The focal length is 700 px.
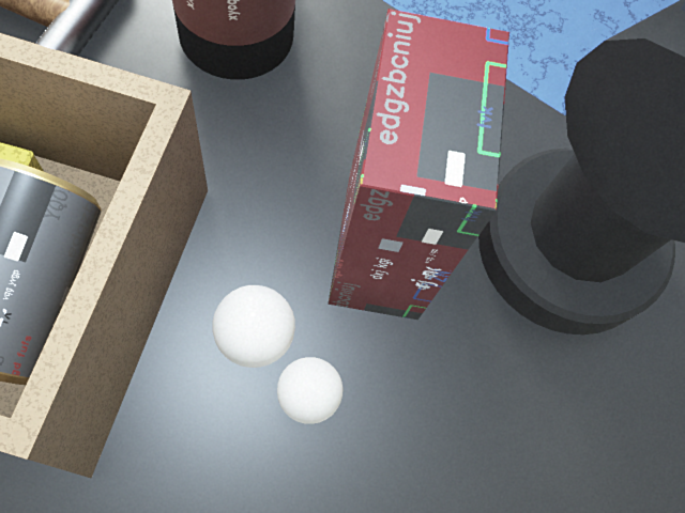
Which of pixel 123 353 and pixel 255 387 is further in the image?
pixel 255 387

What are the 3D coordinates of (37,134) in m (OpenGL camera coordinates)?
(-0.195, 0.078, -0.450)

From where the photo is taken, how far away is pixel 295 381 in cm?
41.0

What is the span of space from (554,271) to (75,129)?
0.314 metres

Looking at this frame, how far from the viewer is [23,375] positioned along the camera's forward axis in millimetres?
370

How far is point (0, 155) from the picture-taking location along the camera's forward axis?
1.455 feet

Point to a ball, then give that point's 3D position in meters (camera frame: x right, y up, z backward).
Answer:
(309,390), at (-0.019, -0.078, -0.407)

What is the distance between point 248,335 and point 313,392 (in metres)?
0.050

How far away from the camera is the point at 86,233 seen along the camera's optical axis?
1.297 feet

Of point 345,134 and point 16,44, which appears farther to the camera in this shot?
point 345,134

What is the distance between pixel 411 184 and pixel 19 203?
0.673 ft

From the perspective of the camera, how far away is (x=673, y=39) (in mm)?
278

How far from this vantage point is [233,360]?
16.53 inches

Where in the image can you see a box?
(421,162)

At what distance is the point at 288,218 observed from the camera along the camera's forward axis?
488 millimetres

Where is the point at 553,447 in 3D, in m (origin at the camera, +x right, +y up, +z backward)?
(0.135, -0.122, -0.449)

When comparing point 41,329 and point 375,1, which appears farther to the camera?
point 375,1

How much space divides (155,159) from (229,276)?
0.413ft

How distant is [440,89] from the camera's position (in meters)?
0.329
